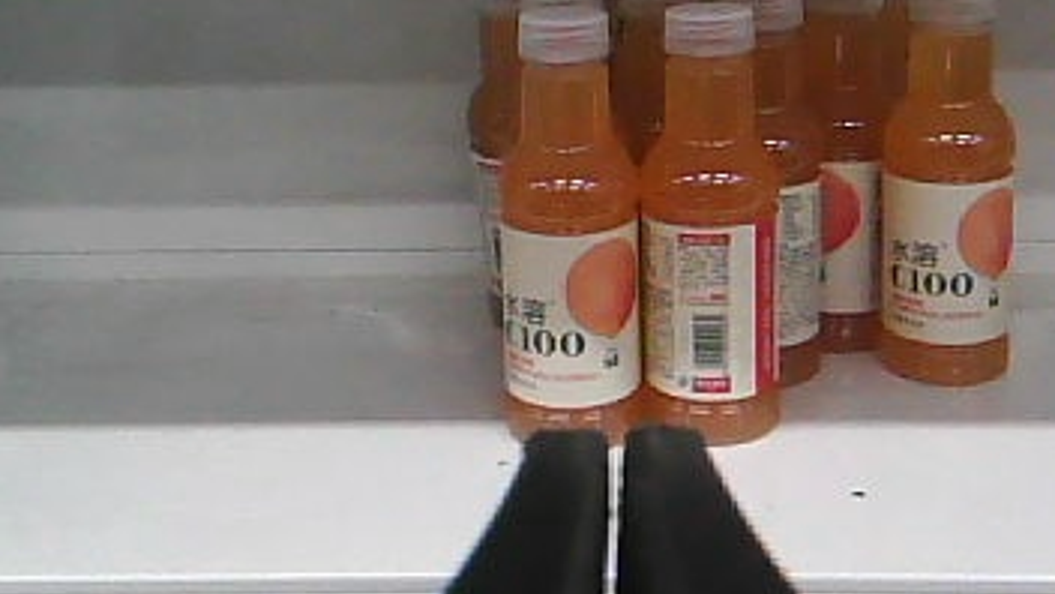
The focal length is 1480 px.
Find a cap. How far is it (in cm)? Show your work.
Pixel: (699, 31)
Endpoints: (666, 30), (753, 30)
Size in pixels = 753 - 666 = 87 px
True size: about 3.8 cm
Distance = focal length * true size / size in pixels = 1480 * 3.8 / 87 = 64.6 cm
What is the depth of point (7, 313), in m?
0.848
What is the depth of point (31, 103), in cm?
88.1
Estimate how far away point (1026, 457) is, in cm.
65.7
